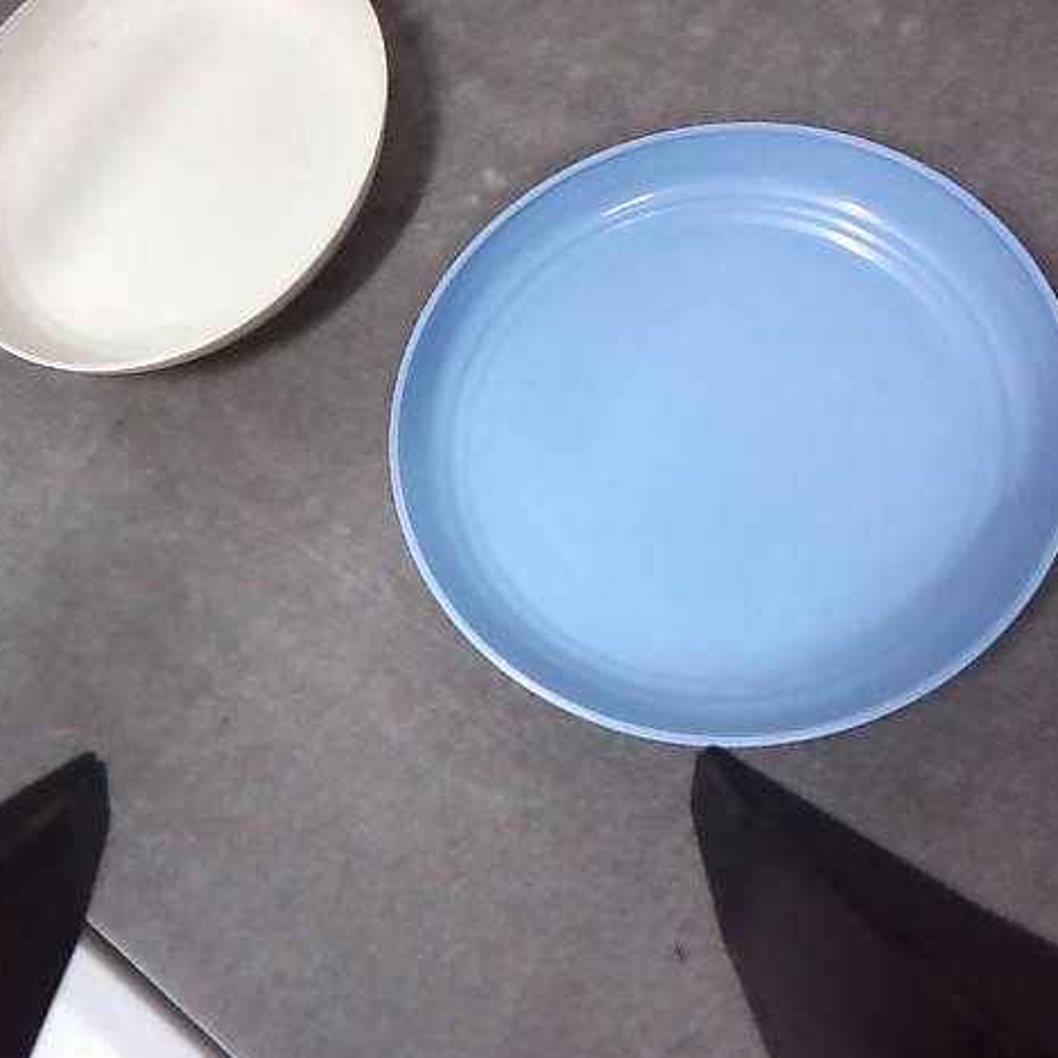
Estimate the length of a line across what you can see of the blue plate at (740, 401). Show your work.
Physical size ~ 19.7 cm
Edge pixels: (738, 125), (738, 744)
Apparent size = 744 - 125 = 619 px
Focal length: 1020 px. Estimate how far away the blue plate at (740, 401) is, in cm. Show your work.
Depth = focal length * physical size / apparent size = 1020 * 19.7 / 619 = 32.5 cm
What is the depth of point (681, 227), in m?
0.344
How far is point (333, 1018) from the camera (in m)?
0.315
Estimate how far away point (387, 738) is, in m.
0.335
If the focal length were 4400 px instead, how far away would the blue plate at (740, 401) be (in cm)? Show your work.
Depth = focal length * physical size / apparent size = 4400 * 19.7 / 619 = 140.0 cm
